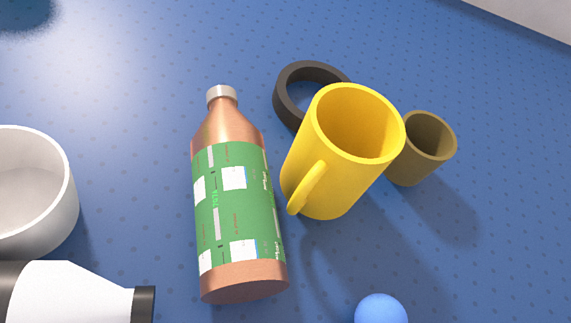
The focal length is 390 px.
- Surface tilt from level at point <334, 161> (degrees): 90
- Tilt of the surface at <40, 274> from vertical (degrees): 61
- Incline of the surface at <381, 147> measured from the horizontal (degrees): 90
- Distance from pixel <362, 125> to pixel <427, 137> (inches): 4
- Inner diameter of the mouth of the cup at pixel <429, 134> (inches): 2
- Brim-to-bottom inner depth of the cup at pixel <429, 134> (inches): 2
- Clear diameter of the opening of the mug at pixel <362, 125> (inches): 3
